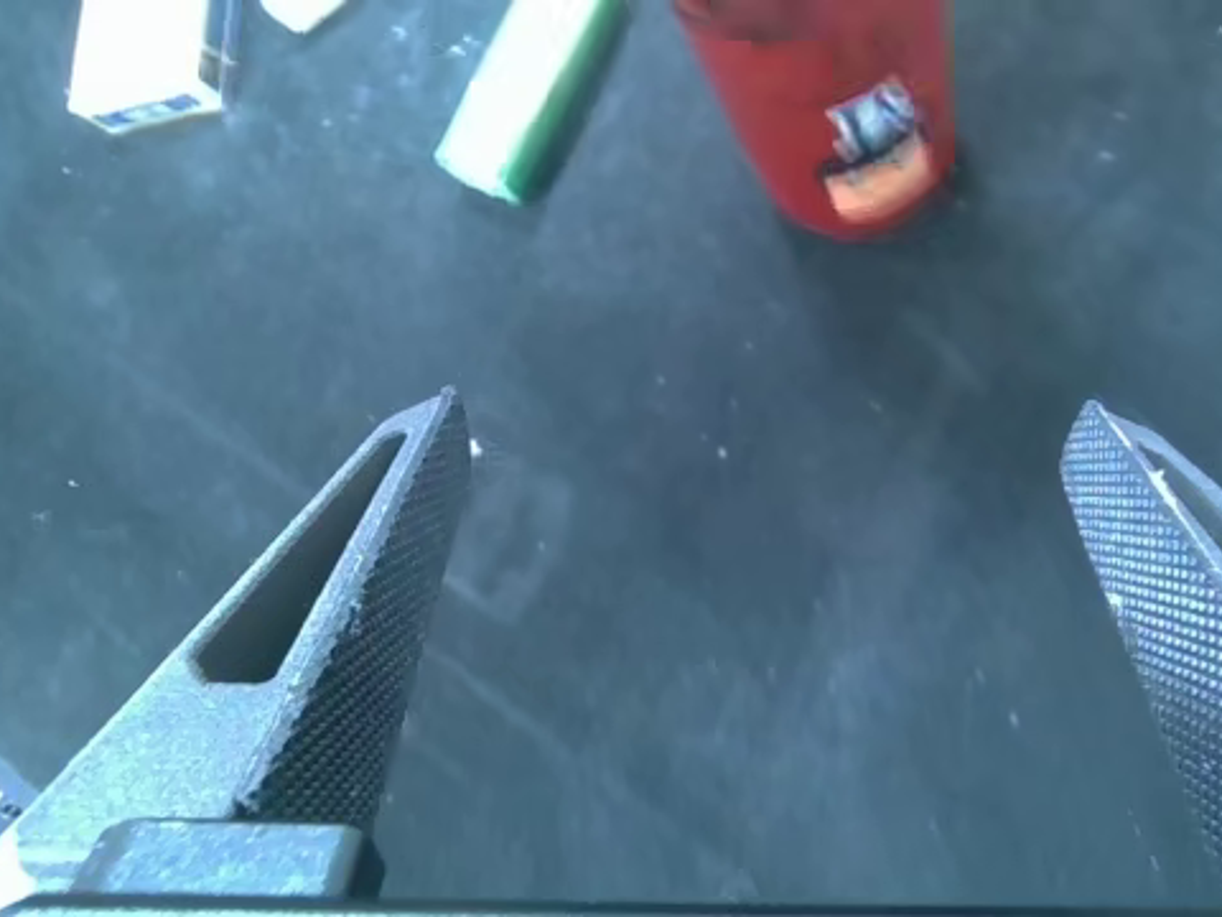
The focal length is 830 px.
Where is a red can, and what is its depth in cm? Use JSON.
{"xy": [826, 67], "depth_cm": 16.7}
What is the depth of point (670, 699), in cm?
22.8
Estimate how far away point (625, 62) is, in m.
0.277
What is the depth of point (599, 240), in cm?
26.6
